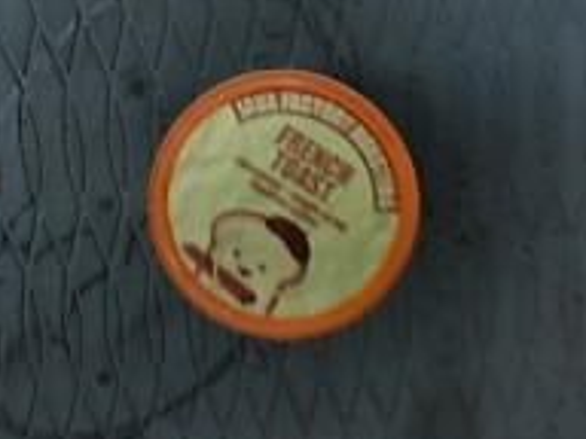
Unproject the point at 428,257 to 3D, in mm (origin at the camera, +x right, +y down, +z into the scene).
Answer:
(32, 9, 219)

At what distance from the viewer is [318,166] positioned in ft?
0.564

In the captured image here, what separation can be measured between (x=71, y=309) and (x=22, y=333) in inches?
0.53

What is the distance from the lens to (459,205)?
0.717 ft

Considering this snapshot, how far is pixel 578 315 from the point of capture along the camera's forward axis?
22.3 centimetres

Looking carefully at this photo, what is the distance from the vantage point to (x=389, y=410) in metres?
0.226

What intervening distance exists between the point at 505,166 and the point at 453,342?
0.044 meters

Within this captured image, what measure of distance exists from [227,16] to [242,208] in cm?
5.7

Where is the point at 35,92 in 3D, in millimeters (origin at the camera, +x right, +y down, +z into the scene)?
(-59, -29, 213)

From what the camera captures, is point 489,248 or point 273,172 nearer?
point 273,172

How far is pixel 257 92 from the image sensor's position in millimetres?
170

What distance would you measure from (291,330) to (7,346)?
0.273 feet

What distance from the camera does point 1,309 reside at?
0.732ft

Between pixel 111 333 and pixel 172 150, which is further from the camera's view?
pixel 111 333

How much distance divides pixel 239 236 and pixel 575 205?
0.087 meters

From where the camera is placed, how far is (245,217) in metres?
0.174

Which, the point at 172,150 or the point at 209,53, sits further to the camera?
the point at 209,53

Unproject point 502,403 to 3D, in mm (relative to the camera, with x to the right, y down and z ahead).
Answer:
(50, 45, 227)

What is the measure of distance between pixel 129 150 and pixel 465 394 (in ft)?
0.325

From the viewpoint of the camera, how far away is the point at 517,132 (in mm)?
214

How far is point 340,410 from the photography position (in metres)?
0.227
